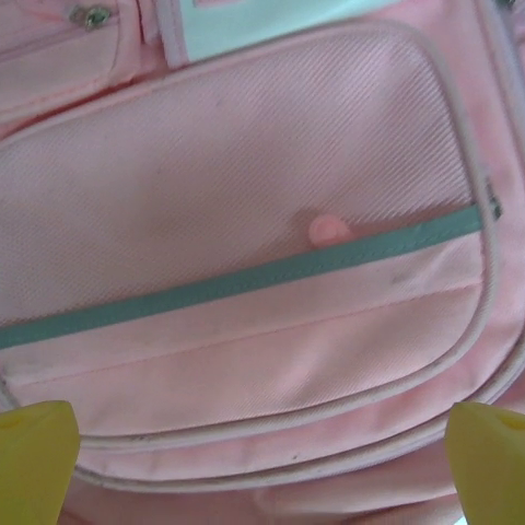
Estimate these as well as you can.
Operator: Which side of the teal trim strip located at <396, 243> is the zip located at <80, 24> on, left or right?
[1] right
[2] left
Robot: [2]
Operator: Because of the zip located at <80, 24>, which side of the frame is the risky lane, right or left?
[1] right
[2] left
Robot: [2]
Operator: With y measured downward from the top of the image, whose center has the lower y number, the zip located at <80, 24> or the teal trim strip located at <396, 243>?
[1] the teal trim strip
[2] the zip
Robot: [2]
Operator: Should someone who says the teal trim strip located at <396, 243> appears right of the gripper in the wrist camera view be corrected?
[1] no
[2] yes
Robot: [1]
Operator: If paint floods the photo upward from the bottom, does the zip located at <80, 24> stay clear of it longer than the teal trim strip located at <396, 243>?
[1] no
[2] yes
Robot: [2]
